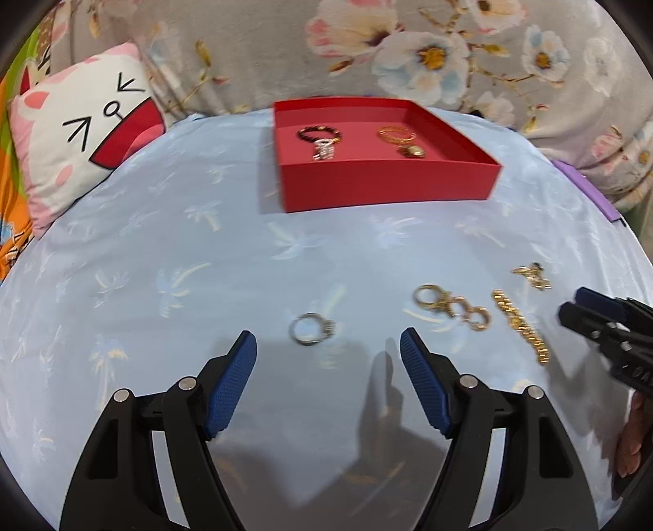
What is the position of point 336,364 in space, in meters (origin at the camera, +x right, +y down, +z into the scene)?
(0.005, 0.053, 0.128)

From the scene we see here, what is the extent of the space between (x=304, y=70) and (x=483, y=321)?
537 millimetres

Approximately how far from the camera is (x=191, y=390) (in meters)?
0.065

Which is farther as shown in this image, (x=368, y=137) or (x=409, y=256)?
(x=368, y=137)

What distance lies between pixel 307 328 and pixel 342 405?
49 mm

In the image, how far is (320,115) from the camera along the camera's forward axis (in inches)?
14.24

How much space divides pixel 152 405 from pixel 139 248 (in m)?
0.181

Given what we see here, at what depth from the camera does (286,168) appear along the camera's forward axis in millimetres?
185

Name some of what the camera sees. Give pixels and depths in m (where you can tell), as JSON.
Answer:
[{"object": "floral blanket", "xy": [408, 53]}, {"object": "red tray", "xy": [388, 186], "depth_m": 0.216}, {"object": "silver ring", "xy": [311, 329]}, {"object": "black clover", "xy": [533, 276], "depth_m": 0.171}, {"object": "cartoon-face pillow", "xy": [78, 135]}, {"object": "dark bead bracelet", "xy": [319, 134]}]

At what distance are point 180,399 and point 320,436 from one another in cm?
7.2

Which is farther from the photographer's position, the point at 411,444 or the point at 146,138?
the point at 146,138

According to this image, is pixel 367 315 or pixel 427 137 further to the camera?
pixel 427 137

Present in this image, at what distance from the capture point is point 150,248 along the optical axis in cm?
18.6

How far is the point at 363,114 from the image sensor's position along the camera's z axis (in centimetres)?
37.2

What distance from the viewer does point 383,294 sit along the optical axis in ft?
0.526

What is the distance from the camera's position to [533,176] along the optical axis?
0.332m

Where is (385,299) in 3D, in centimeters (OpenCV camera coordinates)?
(3.8, 2.2, 15.8)

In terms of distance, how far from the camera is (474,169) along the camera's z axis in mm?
213
